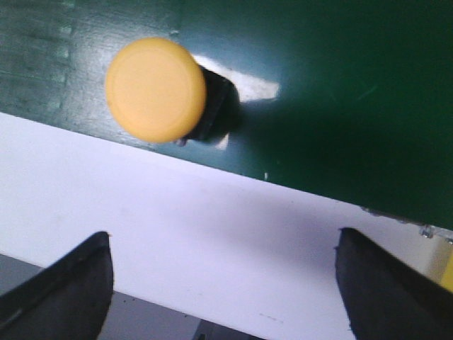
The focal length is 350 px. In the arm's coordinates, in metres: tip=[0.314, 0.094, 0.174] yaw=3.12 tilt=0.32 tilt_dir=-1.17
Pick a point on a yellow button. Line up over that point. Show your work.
Yellow button: pixel (154, 79)
Where the gripper would land: (258, 187)
Offset right in the picture ≈ -0.023 m
Offset up in the picture ≈ 0.060 m
Picture right, in the arm's axes = (cos(yaw), sin(yaw)) = (cos(3.12), sin(3.12)) = (-1.000, 0.022)
Picture up, in the arm's axes = (-sin(yaw), cos(yaw)) = (-0.022, -1.000)
Move = offset right * picture right + offset up * picture up = -0.023 * (-1.000, 0.022) + 0.060 * (-0.022, -1.000) = (0.022, -0.061) m
New position = tip + move = (0.314, 0.094) + (0.022, -0.061) = (0.336, 0.033) m
Distance to move = sqrt(0.022^2 + (-0.061)^2) = 0.065 m
Lined up before moving (within 0.02 m)? 0.065 >= 0.02, so no
